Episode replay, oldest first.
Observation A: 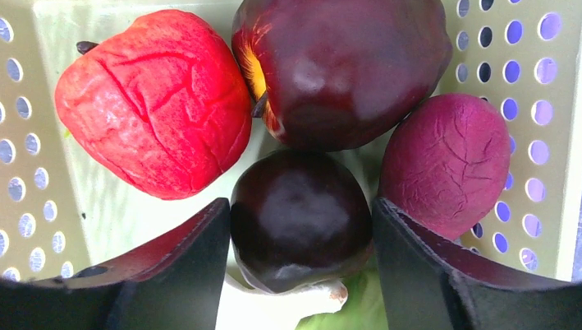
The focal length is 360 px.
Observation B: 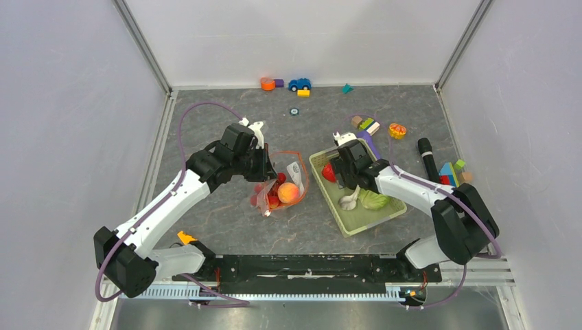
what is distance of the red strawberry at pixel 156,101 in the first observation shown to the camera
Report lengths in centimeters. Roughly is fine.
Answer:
11 centimeters
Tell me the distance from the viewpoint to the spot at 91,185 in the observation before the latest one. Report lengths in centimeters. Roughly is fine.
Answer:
18 centimeters
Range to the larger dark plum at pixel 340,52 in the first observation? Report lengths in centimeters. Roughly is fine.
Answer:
11 centimeters
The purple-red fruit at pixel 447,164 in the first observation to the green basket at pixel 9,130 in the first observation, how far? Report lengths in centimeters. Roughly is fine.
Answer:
16 centimeters
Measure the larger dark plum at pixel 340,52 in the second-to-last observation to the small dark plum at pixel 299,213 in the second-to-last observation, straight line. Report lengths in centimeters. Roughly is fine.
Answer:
6 centimeters
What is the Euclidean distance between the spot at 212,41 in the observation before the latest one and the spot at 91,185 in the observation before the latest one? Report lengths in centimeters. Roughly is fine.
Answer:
10 centimeters
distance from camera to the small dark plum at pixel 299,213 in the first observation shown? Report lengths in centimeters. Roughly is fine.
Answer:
13 centimeters
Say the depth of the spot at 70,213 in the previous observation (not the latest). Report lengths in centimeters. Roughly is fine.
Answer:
17 centimeters
